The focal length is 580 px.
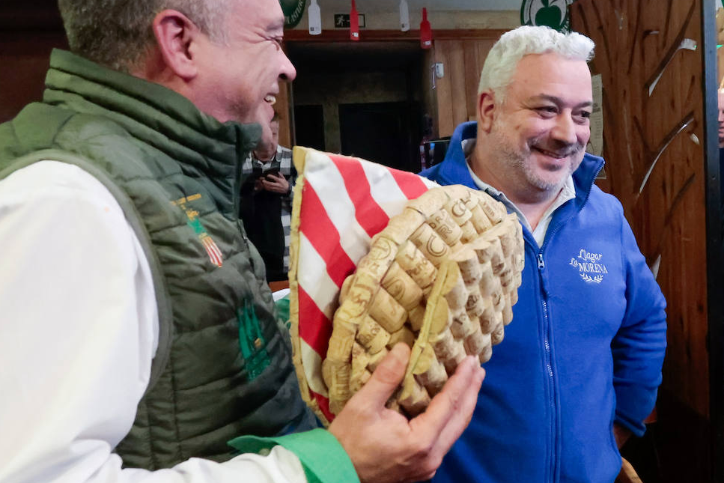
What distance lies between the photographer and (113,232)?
600 millimetres

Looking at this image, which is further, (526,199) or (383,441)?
(526,199)

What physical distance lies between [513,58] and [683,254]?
1.16 meters

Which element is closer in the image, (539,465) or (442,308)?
(442,308)

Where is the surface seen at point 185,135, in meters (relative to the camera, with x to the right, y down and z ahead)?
(-0.24, -0.14, 0.80)

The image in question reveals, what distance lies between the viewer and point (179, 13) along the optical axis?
32.3 inches

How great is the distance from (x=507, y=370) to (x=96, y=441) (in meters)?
0.99

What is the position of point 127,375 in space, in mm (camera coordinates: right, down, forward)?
(-232, 132, 595)

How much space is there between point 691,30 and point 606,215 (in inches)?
37.0

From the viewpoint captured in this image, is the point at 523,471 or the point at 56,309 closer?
the point at 56,309

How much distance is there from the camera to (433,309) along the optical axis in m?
0.67

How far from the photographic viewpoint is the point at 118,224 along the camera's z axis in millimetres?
612

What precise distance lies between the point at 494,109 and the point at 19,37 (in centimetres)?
166

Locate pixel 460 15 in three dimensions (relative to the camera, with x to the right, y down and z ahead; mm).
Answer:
(1140, -2602, 6519)

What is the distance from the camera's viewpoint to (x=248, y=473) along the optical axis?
2.10 ft

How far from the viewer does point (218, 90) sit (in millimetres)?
861

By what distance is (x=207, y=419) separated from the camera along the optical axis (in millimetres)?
758

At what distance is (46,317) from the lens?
557mm

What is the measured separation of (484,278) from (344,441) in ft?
0.85

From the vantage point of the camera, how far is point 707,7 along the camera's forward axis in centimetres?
193

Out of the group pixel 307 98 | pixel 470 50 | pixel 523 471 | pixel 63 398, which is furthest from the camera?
pixel 307 98

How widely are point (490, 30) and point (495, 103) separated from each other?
5460 millimetres

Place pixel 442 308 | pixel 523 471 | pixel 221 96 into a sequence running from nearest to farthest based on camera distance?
1. pixel 442 308
2. pixel 221 96
3. pixel 523 471
